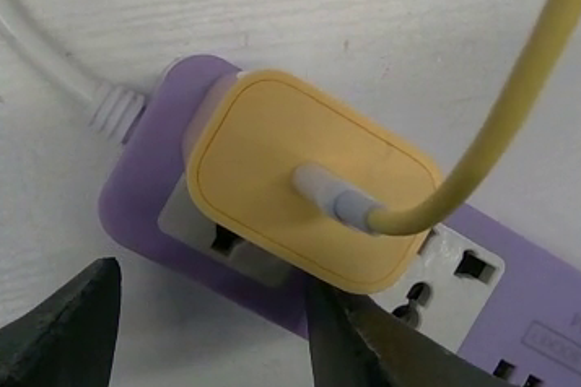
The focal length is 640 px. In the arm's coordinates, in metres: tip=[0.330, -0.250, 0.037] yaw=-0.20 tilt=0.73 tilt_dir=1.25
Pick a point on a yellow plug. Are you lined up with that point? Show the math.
Yellow plug: pixel (264, 124)
Where the gripper would land if lowered straight down: (213, 265)
Error right in the image ~ 0.006 m
Error up in the image ~ 0.035 m
Image right, in the arm's axes = (cos(yaw), sin(yaw)) = (cos(-0.20), sin(-0.20)) = (0.980, -0.199)
Image up, in the arm's axes = (-sin(yaw), cos(yaw)) = (0.199, 0.980)
Move = error right * image right + error up * image up = 0.006 * (0.980, -0.199) + 0.035 * (0.199, 0.980) = (0.013, 0.033) m
Target = tip + move = (0.330, -0.250) + (0.013, 0.033) = (0.343, -0.217) m
Distance to move = sqrt(0.013**2 + 0.033**2) = 0.035 m
Lined up (within 0.02 m)? 0.035 >= 0.02, so no
